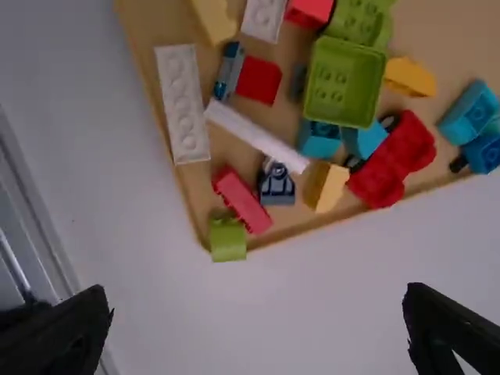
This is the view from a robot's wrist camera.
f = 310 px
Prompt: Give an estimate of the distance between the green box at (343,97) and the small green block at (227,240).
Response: 16.2 cm

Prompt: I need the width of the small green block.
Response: 3.4 cm

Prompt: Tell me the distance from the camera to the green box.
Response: 26.1 cm

